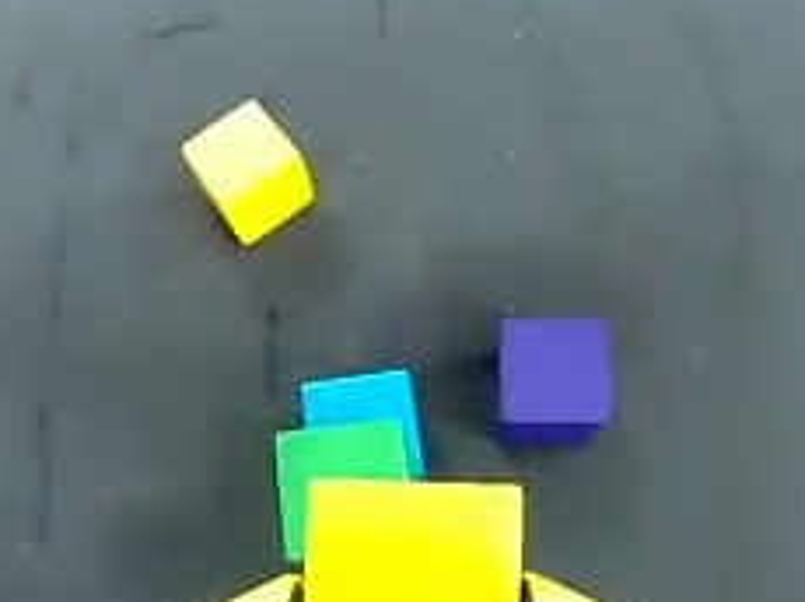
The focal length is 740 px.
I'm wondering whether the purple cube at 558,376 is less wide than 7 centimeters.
yes

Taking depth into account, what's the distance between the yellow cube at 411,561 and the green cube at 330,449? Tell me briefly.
My estimate is 5.8 centimeters.

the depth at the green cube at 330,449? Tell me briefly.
I'd estimate 16.7 centimeters.

